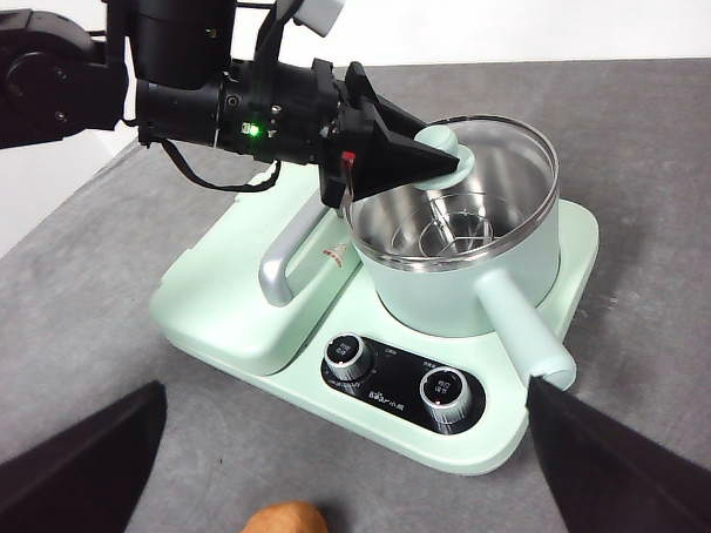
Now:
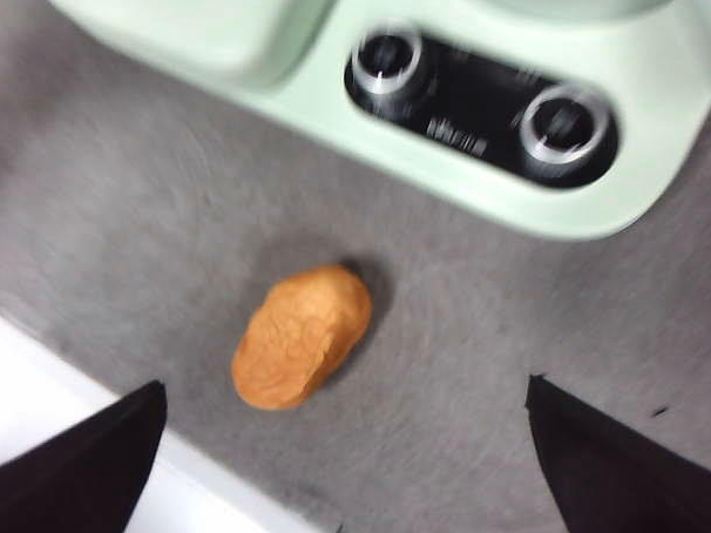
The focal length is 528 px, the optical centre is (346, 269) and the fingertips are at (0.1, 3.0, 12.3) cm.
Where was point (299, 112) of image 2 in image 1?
[293, 389]
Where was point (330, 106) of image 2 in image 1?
[312, 384]
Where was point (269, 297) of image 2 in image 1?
[249, 522]
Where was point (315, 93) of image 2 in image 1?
[303, 376]
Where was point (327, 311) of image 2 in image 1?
[290, 530]
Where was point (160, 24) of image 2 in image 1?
[216, 333]
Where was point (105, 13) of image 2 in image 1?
[182, 326]
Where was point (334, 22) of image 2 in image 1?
[319, 334]
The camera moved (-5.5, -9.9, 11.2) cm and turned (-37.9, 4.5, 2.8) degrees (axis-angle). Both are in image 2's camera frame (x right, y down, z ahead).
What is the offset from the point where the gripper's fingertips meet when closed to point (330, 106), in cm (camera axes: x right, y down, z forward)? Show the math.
Match in image 1: (312, 384)
Lens distortion: small
Corrected for the turn = (312, 384) rotated by (37.9, -4.5, -2.8) degrees = (261, 18)
Parallax in y = 18 - 106 = -88 px
Pixels from centre = 18 - 269 = -251 px
Depth = (focal length · move down - pixels from centre · move ahead) / parallax = (528 · (-9.9) - (-251) · 11.2) / (-88) = (-5227.2 - (-2811.2)) / (-88) = -2416 / (-88) = 27.5 cm
Right of the camera = (x - centre x) · depth / focal length = (330 - 346) · 27.5 / 528 = -0.8 cm
Down from the camera = (y - centre y) · depth / focal length = (106 - 269) · 27.5 / 528 = -8.5 cm
From the fingertips = (right, down, depth) - fingertips = (-0.8, -8.5, 27.5) - (0.1, 3.0, 12.3) = (-0.9, -11.5, 15.2) cm
Is that point where the fingertips would close? no
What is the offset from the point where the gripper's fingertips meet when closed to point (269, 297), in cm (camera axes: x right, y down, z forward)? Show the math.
Match in image 1: (249, 522)
Lens distortion: small
Corrected for the turn = (249, 522) rotated by (37.9, -4.5, -2.8) degrees = (217, 160)
Parallax in y = 160 - 297 = -137 px
Pixels from centre = 160 - 269 = -109 px
Depth = (focal length · move down - pixels from centre · move ahead) / parallax = (528 · (-9.9) - (-109) · 11.2) / (-137) = (-5227.2 - (-1220.8)) / (-137) = -4006.4 / (-137) = 29.2 cm
Right of the camera = (x - centre x) · depth / focal length = (269 - 346) · 29.2 / 528 = -4.3 cm
Down from the camera = (y - centre y) · depth / focal length = (297 - 269) · 29.2 / 528 = 1.5 cm
From the fingertips = (right, down, depth) - fingertips = (-4.3, 1.5, 29.2) - (0.1, 3.0, 12.3) = (-4.4, -1.5, 16.9) cm
Is that point where the fingertips would close? no
